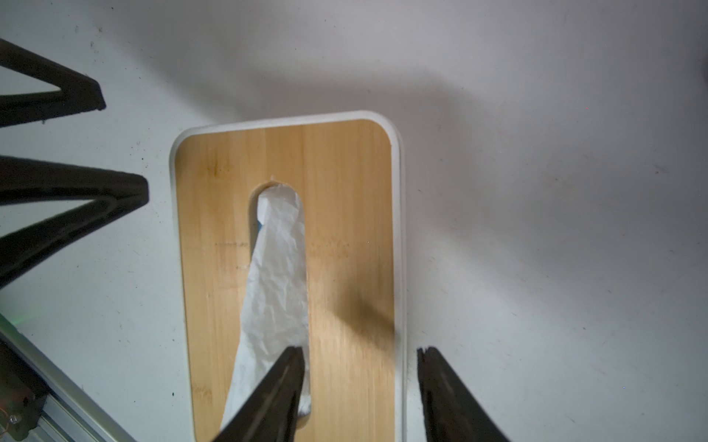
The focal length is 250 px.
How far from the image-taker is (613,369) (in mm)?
154

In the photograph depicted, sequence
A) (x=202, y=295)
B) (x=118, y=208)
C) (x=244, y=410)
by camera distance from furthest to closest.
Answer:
1. (x=202, y=295)
2. (x=118, y=208)
3. (x=244, y=410)

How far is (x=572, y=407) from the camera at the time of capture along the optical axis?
0.161 meters

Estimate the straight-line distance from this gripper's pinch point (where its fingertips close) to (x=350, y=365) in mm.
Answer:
27

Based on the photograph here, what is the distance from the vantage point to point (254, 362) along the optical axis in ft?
0.360

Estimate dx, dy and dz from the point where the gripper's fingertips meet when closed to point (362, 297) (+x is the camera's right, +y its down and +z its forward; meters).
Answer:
(0.002, -0.017, 0.021)

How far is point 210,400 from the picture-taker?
13.6cm

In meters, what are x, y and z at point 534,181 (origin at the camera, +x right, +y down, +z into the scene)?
(0.112, -0.022, 0.156)

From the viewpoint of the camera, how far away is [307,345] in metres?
0.123

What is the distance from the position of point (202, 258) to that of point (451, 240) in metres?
0.150

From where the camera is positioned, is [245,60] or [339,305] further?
[245,60]

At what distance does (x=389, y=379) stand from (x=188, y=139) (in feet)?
0.486

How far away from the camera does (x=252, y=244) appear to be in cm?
12.6

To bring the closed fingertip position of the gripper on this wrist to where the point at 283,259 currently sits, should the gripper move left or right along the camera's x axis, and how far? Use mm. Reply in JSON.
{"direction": "left", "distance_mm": 36}

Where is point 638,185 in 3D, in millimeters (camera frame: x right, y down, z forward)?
(166, -19, 145)

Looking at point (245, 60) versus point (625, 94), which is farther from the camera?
point (245, 60)

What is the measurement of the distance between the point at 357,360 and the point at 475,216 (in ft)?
0.364

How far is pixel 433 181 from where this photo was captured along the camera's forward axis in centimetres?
16.7

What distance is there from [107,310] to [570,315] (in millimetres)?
384

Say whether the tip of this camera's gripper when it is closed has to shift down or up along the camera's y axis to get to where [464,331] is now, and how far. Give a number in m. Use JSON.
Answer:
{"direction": "down", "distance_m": 0.021}

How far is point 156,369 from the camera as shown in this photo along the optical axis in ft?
0.754

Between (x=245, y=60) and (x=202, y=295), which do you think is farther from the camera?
(x=245, y=60)

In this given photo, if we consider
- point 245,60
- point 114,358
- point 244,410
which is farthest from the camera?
point 114,358

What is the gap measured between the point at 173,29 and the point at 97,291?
234 millimetres

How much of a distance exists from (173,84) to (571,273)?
320 millimetres

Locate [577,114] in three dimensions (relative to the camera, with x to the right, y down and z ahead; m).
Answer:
(0.133, -0.059, 0.149)

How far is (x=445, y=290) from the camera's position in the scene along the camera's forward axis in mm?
171
